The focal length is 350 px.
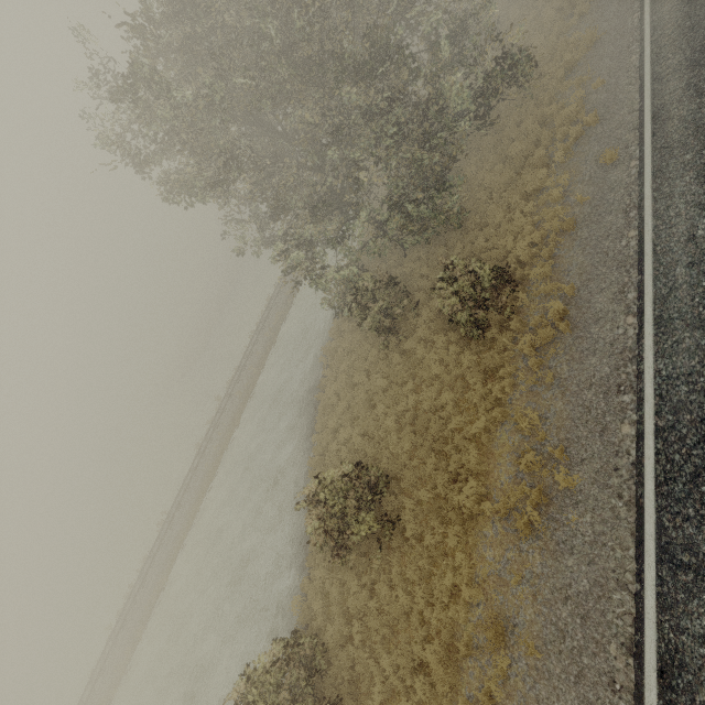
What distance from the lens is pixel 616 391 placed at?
8695 mm

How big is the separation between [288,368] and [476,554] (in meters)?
20.0

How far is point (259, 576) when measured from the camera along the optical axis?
17.5 meters

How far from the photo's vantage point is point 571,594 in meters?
7.57

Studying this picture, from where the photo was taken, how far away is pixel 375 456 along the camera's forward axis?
567 inches

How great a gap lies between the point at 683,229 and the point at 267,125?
15.8 m

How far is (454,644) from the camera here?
29.6ft

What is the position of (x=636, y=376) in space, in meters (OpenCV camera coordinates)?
(6.83, 0.57, 8.49)

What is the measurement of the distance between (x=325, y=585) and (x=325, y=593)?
23.1 inches

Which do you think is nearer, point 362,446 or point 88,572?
point 362,446

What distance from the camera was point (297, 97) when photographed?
13.8 metres

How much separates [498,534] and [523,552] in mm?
749

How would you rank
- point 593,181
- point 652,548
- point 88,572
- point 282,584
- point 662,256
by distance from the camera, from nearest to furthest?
point 652,548 < point 662,256 < point 593,181 < point 282,584 < point 88,572

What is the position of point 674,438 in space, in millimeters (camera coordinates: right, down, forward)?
(6663, 1788, 7289)

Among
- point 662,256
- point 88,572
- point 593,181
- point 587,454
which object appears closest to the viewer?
point 587,454

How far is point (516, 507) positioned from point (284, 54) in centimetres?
1670

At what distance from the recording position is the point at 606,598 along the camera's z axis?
23.3 ft

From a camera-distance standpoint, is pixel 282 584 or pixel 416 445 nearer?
pixel 416 445

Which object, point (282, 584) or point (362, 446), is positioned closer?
point (362, 446)

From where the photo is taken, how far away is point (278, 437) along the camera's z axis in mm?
22906

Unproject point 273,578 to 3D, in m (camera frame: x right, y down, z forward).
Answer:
(-3.67, 10.56, 16.44)

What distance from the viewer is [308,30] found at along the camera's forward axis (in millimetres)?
11422
